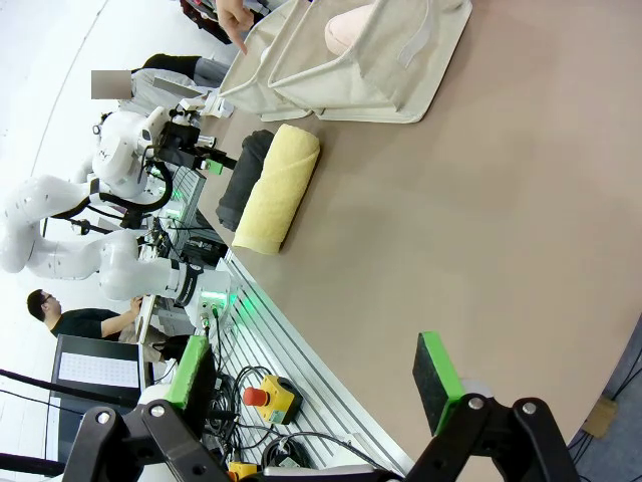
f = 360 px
Q1. I'd like the distance from the camera to the yellow towel at (275, 186). Report lengths in metres.
A1. roughly 0.565 metres

Q2. I'd like the distance from the camera to pixel (339, 224). Report lengths in metres.
A2. roughly 0.500 metres

Q3. I'd like the distance from the camera to pixel (584, 376). Report lengths in metres.
A3. roughly 0.207 metres

